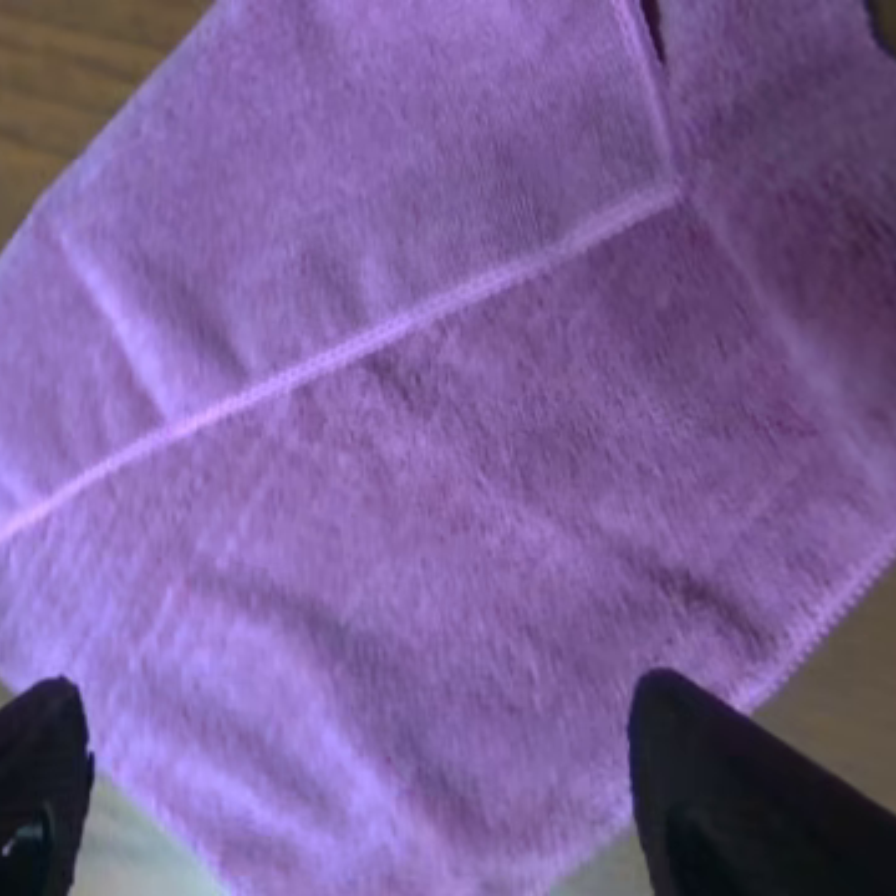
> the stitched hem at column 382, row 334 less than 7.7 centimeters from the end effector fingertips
no
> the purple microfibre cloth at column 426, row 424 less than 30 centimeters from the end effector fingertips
yes
